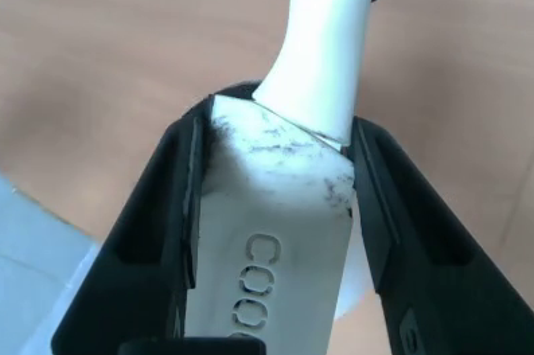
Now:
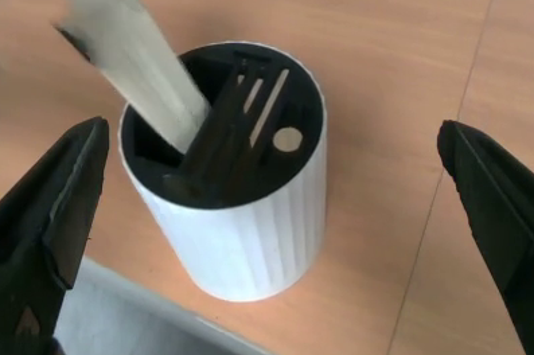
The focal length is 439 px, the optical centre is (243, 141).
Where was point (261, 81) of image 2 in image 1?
hidden
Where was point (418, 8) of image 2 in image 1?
[500, 3]
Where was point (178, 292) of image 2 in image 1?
hidden
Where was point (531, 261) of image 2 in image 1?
on the gripper
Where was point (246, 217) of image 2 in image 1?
hidden
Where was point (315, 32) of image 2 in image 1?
[379, 38]
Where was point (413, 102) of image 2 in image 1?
[488, 116]
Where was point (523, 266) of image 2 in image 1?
on the gripper
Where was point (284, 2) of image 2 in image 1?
hidden
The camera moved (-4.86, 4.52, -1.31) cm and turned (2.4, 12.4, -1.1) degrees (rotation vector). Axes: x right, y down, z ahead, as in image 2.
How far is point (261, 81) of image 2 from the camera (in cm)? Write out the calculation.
In image 1: hidden, so can't triangulate
Depth ≈ 32.8 cm
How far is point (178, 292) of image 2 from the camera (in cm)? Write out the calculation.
In image 1: hidden, so can't triangulate
Depth ≈ 44.7 cm
